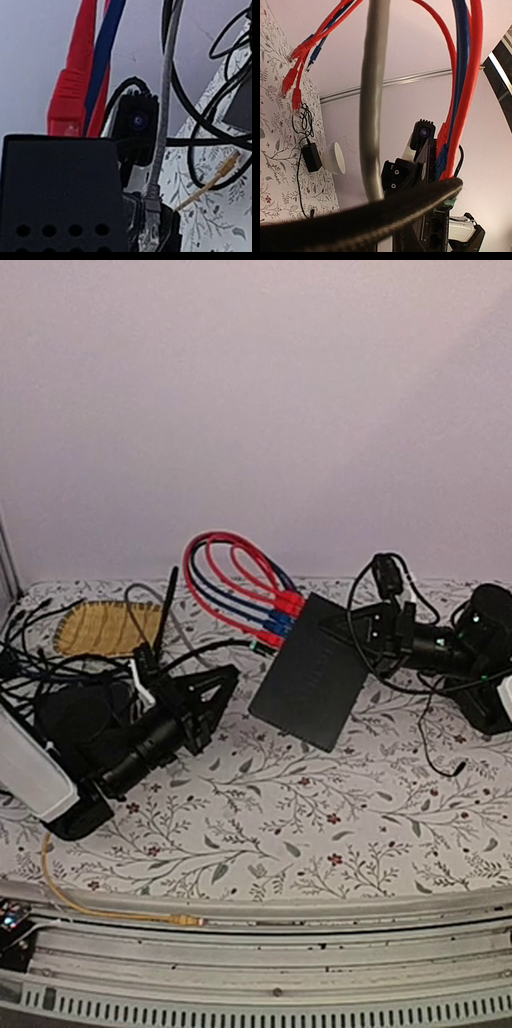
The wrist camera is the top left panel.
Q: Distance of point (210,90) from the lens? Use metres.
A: Depth: 0.70 m.
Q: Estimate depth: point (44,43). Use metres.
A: It's about 0.72 m away.
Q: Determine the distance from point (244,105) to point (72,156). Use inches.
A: Roughly 18 in in a straight line.
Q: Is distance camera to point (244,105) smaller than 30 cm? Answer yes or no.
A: no
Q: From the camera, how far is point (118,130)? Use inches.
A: Its depth is about 12 in.
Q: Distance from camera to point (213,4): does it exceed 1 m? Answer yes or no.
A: no
